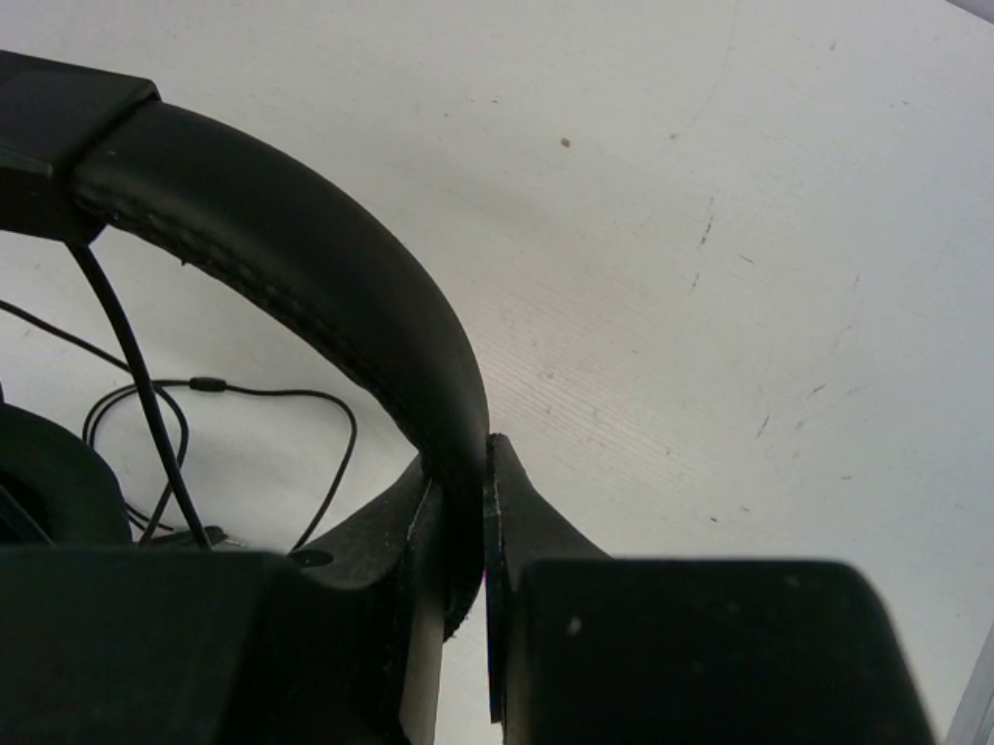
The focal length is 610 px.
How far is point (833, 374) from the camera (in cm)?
40.0
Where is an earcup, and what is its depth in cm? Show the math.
Pixel: (56, 477)
Edges: (26, 509), (91, 449)
Apparent size = √((91 − 26)² + (509 − 449)²) = 88 px
Physical size ≈ 2.3 cm
Distance from the camera = focal length × physical size ÷ apparent size = 610 × 2.3 ÷ 88 = 15.9 cm
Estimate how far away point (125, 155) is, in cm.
8.3
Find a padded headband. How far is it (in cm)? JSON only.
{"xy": [166, 174], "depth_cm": 8.3}
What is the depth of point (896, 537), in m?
0.392
